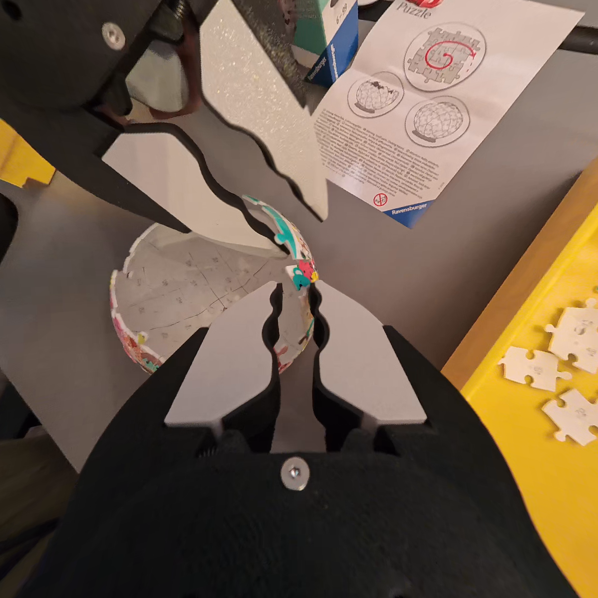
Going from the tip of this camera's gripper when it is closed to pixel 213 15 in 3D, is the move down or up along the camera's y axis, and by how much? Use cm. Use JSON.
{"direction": "up", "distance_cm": 8.5}

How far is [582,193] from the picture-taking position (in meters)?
0.15

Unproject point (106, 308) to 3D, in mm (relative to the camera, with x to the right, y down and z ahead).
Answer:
(-235, 12, 306)

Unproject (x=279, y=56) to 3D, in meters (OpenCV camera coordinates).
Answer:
(-0.007, -0.089, 0.092)

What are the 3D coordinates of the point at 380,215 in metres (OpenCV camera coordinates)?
(0.073, -0.075, 0.224)

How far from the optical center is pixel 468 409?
0.217 feet

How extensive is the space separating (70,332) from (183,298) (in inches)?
9.65

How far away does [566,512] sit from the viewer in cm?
16.0

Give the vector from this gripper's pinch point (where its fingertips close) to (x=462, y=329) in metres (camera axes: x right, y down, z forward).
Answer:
(0.127, 0.030, 0.048)

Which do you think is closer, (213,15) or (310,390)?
(213,15)

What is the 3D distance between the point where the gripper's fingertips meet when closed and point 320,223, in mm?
117

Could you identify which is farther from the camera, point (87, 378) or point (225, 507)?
point (87, 378)

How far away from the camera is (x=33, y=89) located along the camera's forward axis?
3.02 inches

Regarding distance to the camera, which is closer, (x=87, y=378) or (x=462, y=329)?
(x=462, y=329)

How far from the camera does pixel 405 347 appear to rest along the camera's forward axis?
0.281ft

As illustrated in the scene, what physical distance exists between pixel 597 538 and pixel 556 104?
0.987 feet

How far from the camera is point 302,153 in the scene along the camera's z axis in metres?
0.11

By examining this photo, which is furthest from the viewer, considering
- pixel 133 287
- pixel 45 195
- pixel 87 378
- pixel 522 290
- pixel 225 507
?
pixel 45 195

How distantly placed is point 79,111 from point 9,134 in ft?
1.30

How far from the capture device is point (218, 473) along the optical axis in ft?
0.16

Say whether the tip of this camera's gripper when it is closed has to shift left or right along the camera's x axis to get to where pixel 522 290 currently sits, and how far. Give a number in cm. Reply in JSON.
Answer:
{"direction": "right", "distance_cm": 10.9}

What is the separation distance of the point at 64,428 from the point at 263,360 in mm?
375

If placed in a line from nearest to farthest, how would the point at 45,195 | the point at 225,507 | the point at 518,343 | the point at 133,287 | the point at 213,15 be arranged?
the point at 225,507 < the point at 213,15 < the point at 133,287 < the point at 518,343 < the point at 45,195

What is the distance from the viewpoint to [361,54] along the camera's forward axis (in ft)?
0.81

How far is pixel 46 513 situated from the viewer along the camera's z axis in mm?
265

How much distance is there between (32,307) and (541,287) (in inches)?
20.78

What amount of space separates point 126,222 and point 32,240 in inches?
7.19
